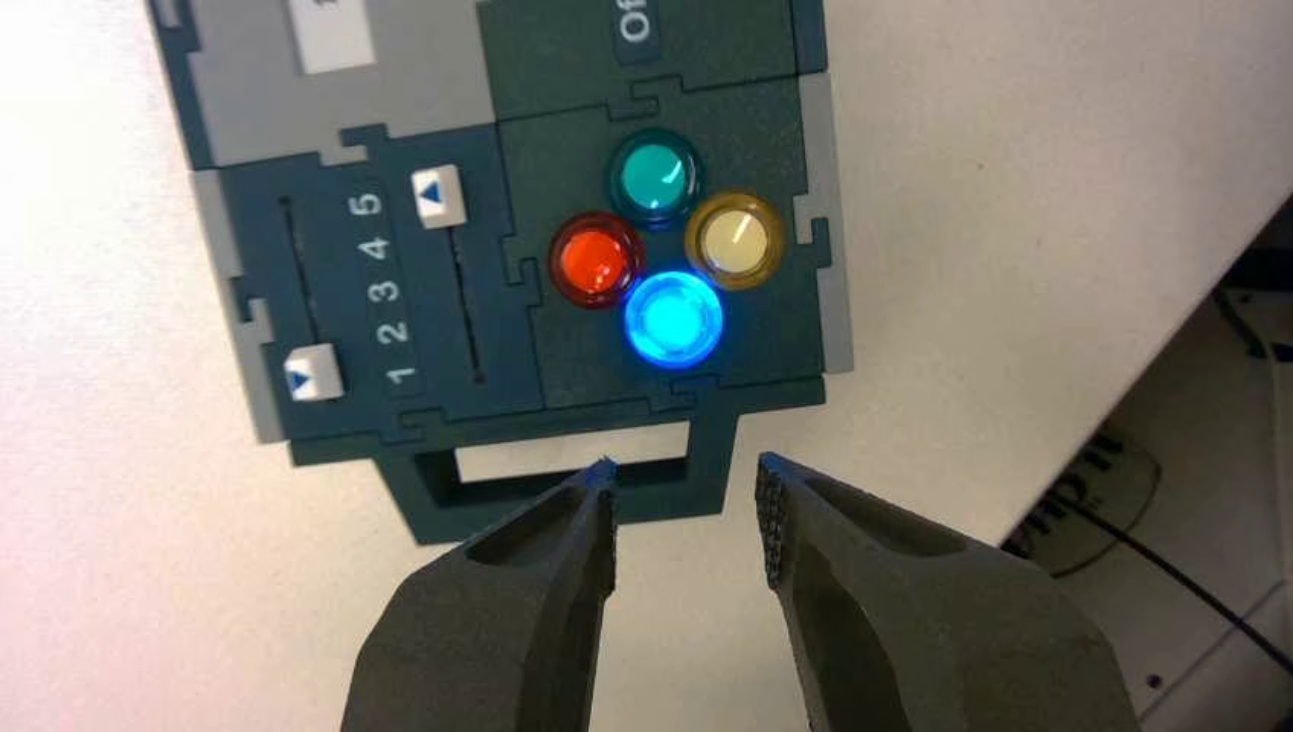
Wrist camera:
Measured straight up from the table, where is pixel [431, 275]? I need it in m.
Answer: 0.088
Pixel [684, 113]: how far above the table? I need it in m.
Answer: 0.088
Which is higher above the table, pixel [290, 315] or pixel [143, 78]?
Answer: pixel [290, 315]
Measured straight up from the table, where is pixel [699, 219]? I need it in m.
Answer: 0.091
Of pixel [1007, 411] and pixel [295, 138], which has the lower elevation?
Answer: pixel [1007, 411]
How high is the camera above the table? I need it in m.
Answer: 0.320
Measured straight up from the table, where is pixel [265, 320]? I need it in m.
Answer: 0.089
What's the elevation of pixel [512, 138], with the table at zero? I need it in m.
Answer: 0.088
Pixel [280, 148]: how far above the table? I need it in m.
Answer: 0.088
